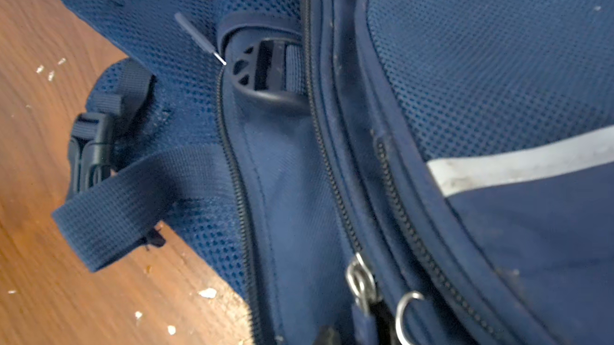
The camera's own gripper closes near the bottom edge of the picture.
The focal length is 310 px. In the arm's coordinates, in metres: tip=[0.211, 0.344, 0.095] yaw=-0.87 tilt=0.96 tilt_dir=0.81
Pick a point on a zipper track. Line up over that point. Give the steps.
Zipper track: at (329, 156)
Spot straight below the gripper: (343, 339)
Error right in the picture ≈ -0.002 m
Error up in the picture ≈ 0.047 m
Picture right, in the arm's axes = (cos(yaw), sin(yaw)) = (cos(-0.87), sin(-0.87)) = (0.645, -0.764)
Picture up, in the arm's axes = (-sin(yaw), cos(yaw)) = (0.764, 0.645)
Move = error right * picture right + error up * picture up = -0.002 * (0.645, -0.764) + 0.047 * (0.764, 0.645) = (0.035, 0.032) m
Target = tip + move = (0.211, 0.344) + (0.035, 0.032) = (0.246, 0.376) m
Distance to move = sqrt(0.035^2 + 0.032^2) = 0.047 m
Lined up before the move (within 0.02 m)? 0.047 >= 0.02, so no
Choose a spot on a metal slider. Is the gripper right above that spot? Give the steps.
Metal slider: at (359, 279)
Spot straight below the gripper: (343, 339)
Error right in the picture ≈ 0.007 m
Error up in the picture ≈ 0.014 m
Picture right, in the arm's axes = (cos(yaw), sin(yaw)) = (cos(-0.87), sin(-0.87)) = (0.645, -0.764)
Picture up, in the arm's axes = (-sin(yaw), cos(yaw)) = (0.764, 0.645)
Move = error right * picture right + error up * picture up = 0.007 * (0.645, -0.764) + 0.014 * (0.764, 0.645) = (0.015, 0.004) m
Target = tip + move = (0.211, 0.344) + (0.015, 0.004) = (0.226, 0.348) m
Distance to move = sqrt(0.015^2 + 0.004^2) = 0.016 m
Lined up (within 0.02 m)? 0.016 < 0.02, so yes
